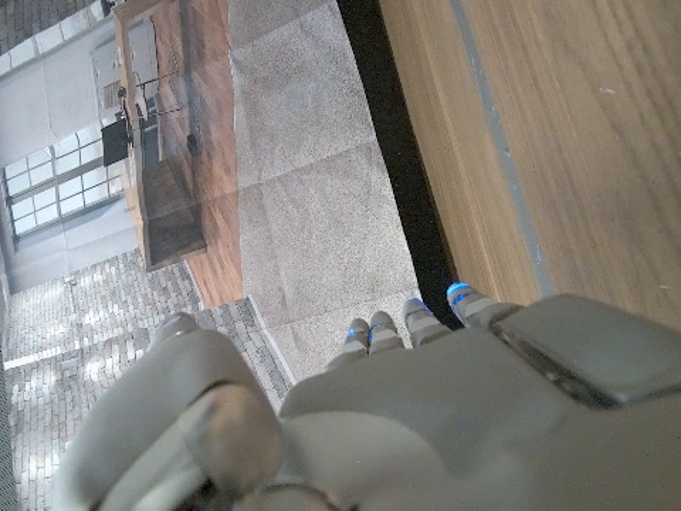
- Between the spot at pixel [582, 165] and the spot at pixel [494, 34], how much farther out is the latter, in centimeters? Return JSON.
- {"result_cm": 2.5}
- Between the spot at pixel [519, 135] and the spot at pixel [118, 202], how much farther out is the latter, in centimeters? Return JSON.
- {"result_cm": 38.9}
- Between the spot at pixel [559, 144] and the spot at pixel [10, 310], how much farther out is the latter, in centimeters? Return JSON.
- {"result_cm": 39.2}
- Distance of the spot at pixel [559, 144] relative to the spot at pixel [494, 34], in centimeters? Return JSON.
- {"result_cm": 6.1}
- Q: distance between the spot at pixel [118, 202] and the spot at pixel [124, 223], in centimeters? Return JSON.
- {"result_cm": 4.4}
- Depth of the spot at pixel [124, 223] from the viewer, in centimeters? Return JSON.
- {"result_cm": 55.7}
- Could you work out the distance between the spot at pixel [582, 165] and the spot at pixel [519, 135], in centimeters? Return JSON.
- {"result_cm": 3.9}
